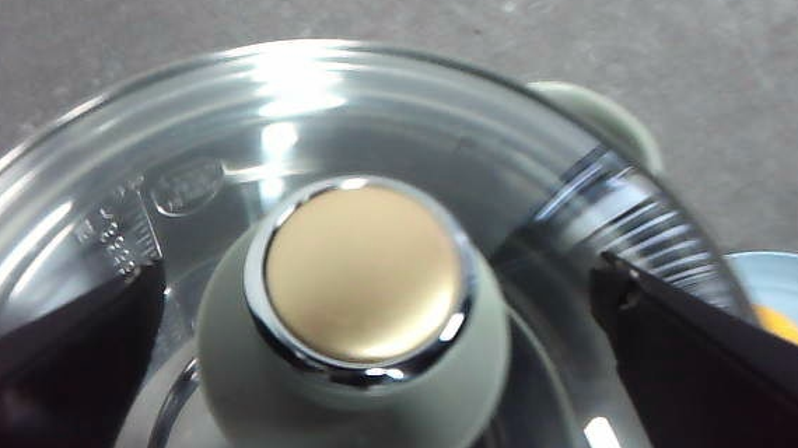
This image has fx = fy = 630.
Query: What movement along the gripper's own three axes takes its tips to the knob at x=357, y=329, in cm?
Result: left: 0.4 cm, down: 0.4 cm, back: 1.3 cm
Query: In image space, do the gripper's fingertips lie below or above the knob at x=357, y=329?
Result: above
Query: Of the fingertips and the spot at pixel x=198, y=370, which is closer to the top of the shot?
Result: the fingertips
